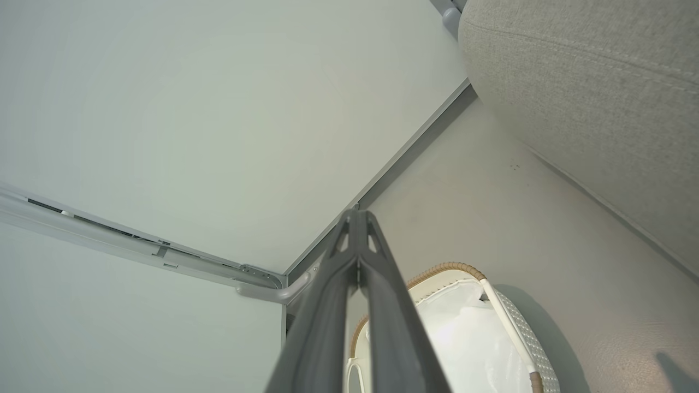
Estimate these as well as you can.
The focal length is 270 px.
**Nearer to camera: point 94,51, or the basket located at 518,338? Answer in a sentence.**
Of point 94,51 and the basket located at 518,338, the lower depth value goes to the basket located at 518,338.

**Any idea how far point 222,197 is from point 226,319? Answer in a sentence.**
Between point 222,197 and point 226,319, the distance is 35.3 cm.

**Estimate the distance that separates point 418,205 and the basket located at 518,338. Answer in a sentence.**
The direct distance between point 418,205 and the basket located at 518,338 works out to 46.0 cm.

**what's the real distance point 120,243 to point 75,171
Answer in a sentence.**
Point 75,171 lies at a distance from point 120,243 of about 21.7 cm.

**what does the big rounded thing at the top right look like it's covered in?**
woven fabric

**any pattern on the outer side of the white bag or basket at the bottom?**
Its outer side has a small repeating dotted or woven-looking texture.

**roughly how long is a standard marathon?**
A marathon is about 42.2 km, or 26.2 miles.

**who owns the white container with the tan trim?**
can't tell from a photo

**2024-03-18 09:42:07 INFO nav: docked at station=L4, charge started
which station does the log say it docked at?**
L4

